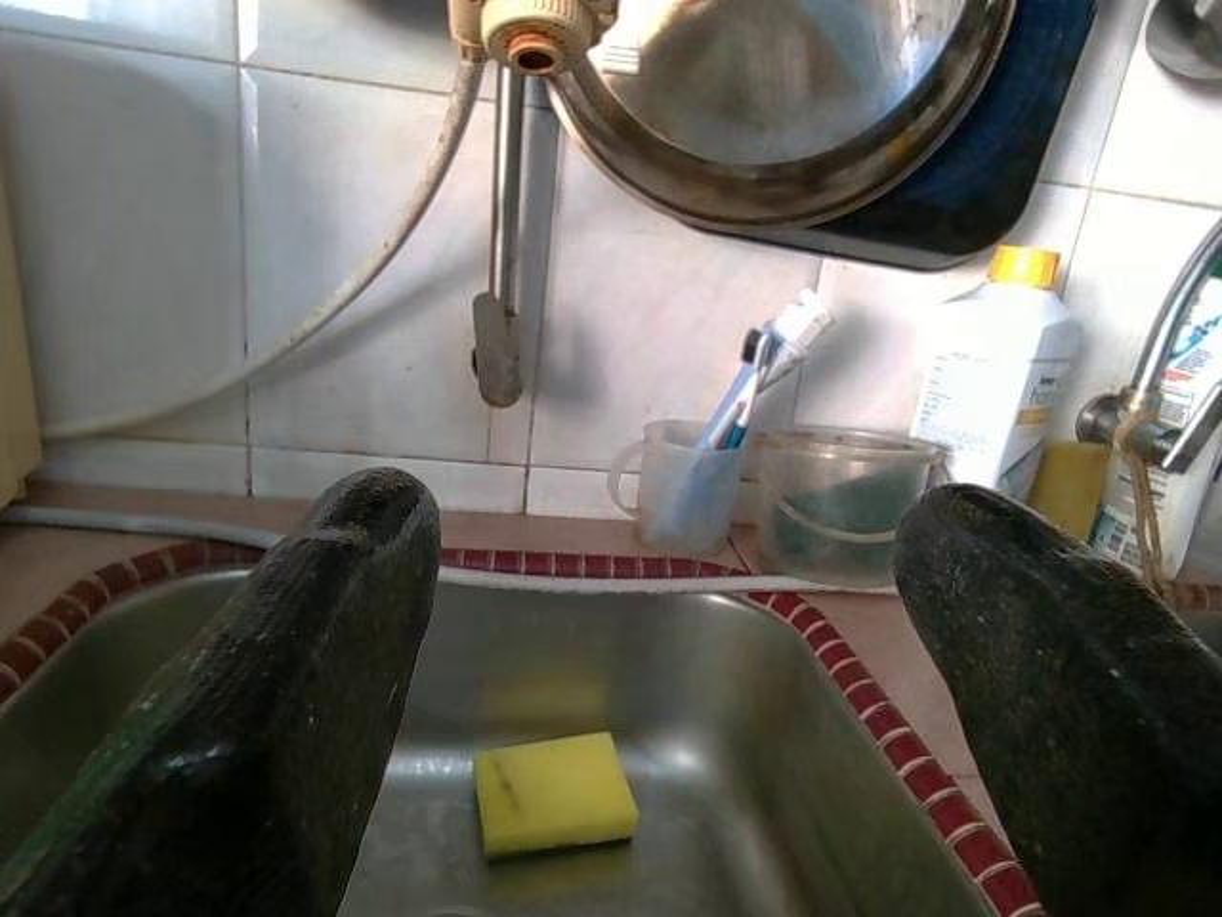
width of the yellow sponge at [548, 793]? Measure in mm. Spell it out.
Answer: Sixty-five millimetres
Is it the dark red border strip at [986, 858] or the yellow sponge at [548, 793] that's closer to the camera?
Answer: The dark red border strip
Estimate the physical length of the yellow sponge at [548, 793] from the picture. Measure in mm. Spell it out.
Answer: Ninety-two millimetres
